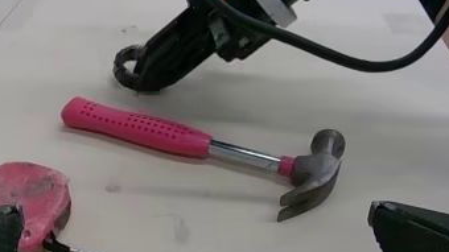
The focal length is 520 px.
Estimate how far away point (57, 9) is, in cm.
52.1
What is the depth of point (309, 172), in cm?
30.3
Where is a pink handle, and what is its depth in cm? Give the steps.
Position in the image: (161, 135)
Opposite edges: (63, 109), (208, 146)
Apparent size = sqrt((208 - 63)^2 + (146 - 109)^2) = 150 px
Physical size: about 10.3 cm
Depth = focal length * physical size / apparent size = 520 * 10.3 / 150 = 35.7 cm
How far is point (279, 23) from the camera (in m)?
0.318
